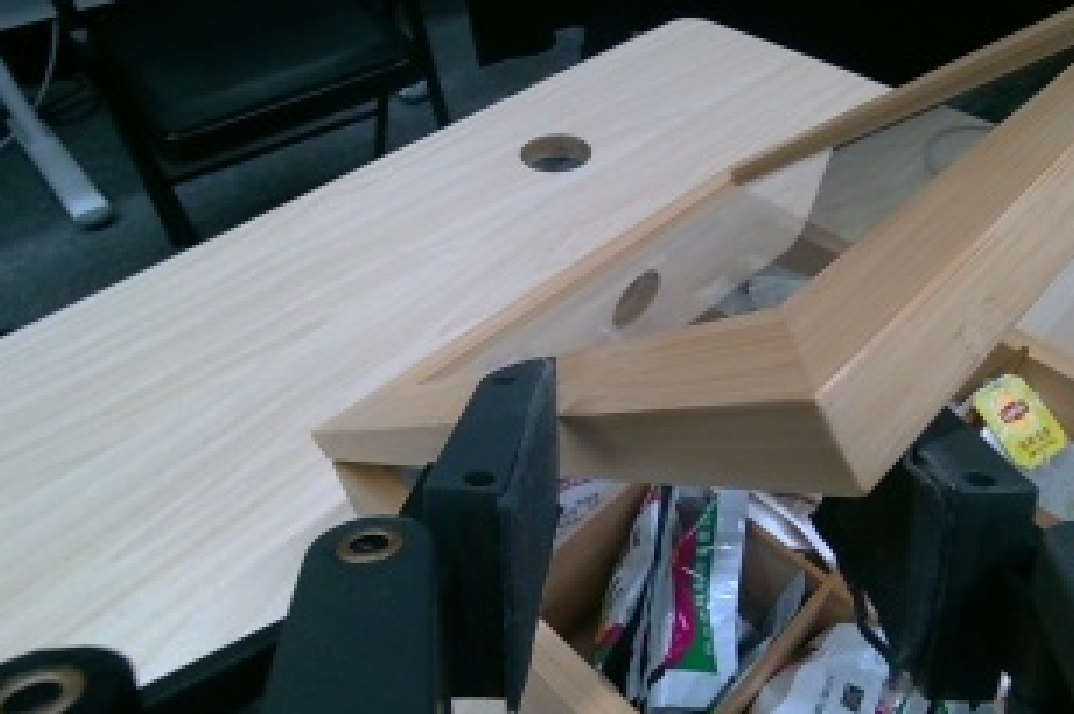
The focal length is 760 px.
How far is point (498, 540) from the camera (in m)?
0.073
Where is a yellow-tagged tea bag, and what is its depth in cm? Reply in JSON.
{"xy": [1012, 411], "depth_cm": 27.3}
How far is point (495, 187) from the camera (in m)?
0.500
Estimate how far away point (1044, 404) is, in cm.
27.7
